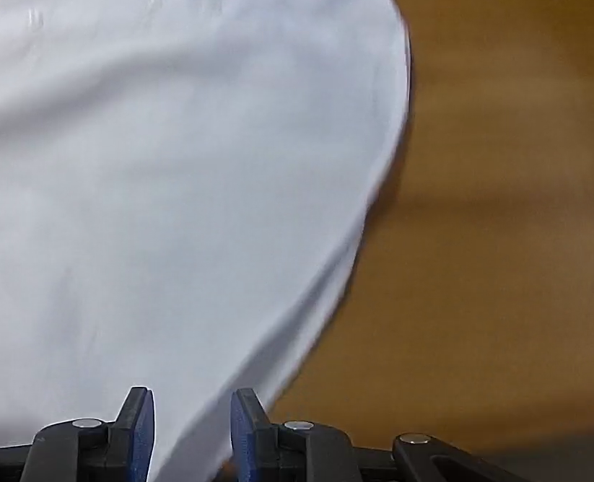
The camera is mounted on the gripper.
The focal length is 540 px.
The point at (139, 274) is at a depth of 0.226m.
Ranking the point at (142, 351) and the point at (302, 8) by depth, the farther comes out as the point at (302, 8).
The range from the camera to the shirt at (33, 128) is 0.261m.
Between the point at (564, 344) and the wooden desk at (531, 92), the one that lies farther from the camera is the wooden desk at (531, 92).
Looking through the camera, the point at (463, 206) is about 0.255m away.
